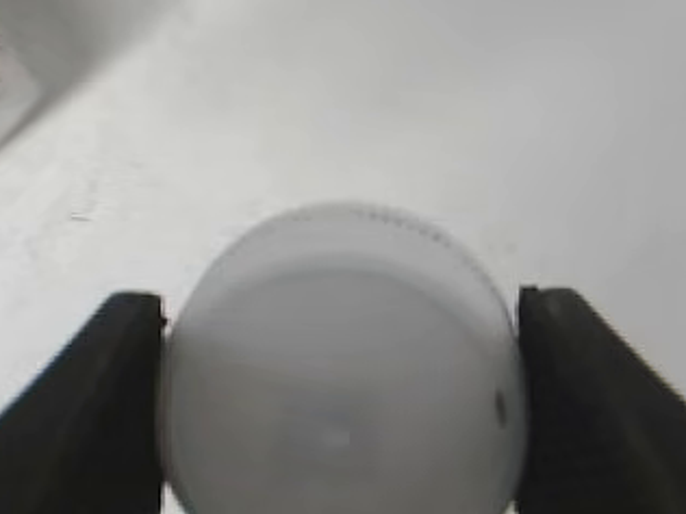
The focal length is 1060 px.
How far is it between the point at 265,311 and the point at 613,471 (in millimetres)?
39

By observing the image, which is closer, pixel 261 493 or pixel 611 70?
pixel 261 493

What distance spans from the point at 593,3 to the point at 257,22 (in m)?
0.083

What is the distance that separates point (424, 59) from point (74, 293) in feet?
0.355

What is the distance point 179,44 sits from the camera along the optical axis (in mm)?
260

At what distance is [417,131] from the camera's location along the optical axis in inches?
10.47

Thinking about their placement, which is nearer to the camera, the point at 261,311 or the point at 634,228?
the point at 261,311

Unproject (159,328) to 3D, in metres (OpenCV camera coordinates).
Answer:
(-0.019, 0.007, 0.113)

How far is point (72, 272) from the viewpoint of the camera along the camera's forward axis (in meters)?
0.277

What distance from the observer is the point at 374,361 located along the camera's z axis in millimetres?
109

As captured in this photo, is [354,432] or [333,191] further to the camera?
[333,191]

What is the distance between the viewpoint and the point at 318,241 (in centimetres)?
11.1

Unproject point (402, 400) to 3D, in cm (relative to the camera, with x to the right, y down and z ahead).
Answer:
(0.6, 1.4, 11.0)

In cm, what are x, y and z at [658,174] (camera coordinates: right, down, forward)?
(8.0, -2.1, 26.9)

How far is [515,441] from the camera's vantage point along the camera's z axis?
0.113 meters

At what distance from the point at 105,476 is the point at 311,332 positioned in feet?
0.082

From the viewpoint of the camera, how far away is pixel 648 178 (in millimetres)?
269

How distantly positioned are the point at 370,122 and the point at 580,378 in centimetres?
17.5

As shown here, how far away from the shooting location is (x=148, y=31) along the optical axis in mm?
260

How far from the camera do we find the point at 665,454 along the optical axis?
86 mm
